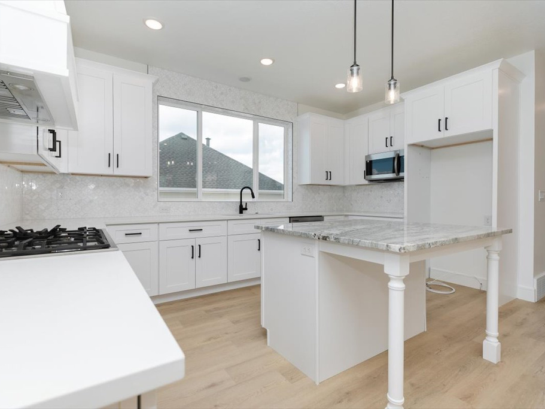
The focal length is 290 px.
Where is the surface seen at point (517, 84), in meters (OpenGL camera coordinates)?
(2.75, 1.35, -3.20)

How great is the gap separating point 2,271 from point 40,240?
0.60 metres

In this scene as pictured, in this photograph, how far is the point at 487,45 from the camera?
3030 mm

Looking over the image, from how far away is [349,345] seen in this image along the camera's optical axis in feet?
6.18

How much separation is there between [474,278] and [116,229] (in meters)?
4.17

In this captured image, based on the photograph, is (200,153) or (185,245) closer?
(185,245)

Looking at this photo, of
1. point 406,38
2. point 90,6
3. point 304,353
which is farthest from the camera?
point 406,38

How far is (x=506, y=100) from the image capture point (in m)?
3.02

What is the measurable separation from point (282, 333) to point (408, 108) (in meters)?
3.22

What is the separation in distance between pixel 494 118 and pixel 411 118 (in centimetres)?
93

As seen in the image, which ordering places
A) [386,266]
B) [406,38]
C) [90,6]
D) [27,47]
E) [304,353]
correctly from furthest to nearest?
[406,38] > [90,6] > [304,353] > [386,266] > [27,47]

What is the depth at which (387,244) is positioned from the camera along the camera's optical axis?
1329mm

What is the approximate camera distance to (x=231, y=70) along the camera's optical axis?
3598 mm

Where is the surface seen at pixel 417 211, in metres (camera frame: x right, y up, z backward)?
(1.95, -0.10, -3.85)

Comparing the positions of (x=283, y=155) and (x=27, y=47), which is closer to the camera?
(x=27, y=47)

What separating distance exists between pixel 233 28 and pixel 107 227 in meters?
2.27

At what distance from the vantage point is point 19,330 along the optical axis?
0.49 meters

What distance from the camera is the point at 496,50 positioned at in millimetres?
3129

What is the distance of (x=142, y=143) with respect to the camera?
323 cm

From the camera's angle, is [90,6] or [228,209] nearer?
[90,6]

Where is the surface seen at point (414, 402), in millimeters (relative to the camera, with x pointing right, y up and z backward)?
(790, -1100, -1589)

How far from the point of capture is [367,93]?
14.4 ft

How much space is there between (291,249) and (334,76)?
2818 mm
